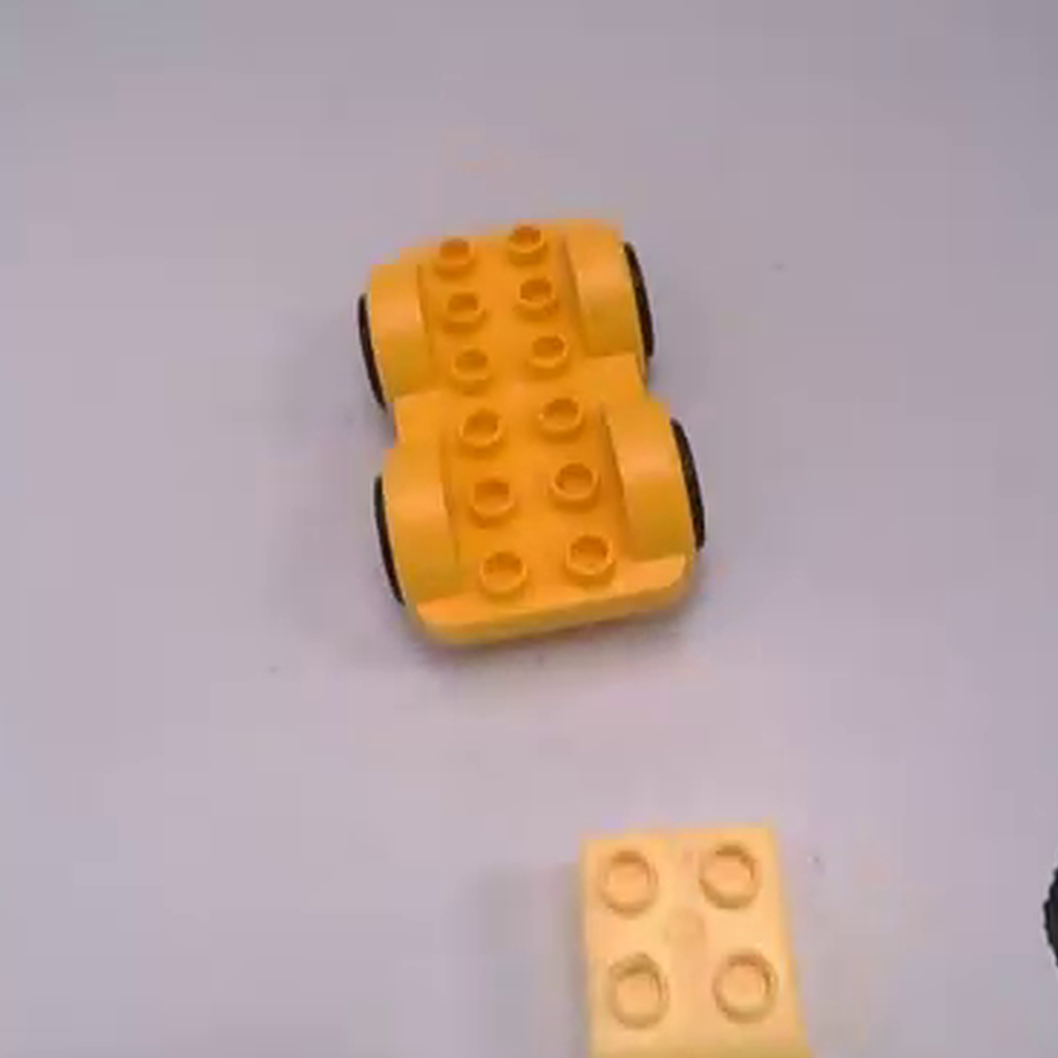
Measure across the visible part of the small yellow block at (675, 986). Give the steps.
True size: about 3.3 cm
Edges: (583, 991), (796, 980)
Size in the image = sqrt((796 - 583)^2 + (991 - 980)^2) = 213 px
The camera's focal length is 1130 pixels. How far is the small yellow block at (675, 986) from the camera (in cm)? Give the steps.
Distance = focal length * true size / size in the image = 1130 * 3.3 / 213 = 17.5 cm
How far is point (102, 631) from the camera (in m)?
0.241
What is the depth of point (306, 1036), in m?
0.195
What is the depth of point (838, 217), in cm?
27.6
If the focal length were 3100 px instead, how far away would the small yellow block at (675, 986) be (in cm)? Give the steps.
Distance = focal length * true size / size in the image = 3100 * 3.3 / 213 = 48.0 cm
